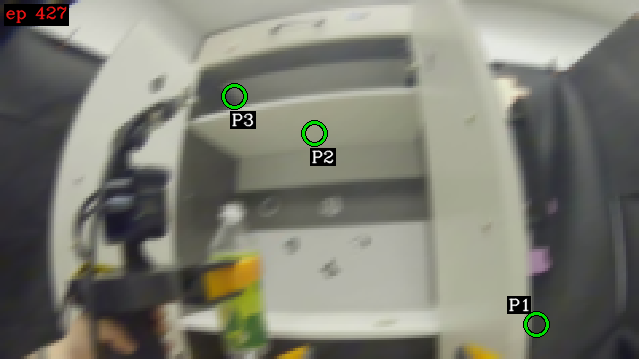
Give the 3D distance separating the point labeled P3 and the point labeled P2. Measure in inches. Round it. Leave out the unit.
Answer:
11
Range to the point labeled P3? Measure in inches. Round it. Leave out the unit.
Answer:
29
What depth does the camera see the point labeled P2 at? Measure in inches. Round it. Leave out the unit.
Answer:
27
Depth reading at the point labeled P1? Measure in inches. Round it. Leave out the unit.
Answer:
26
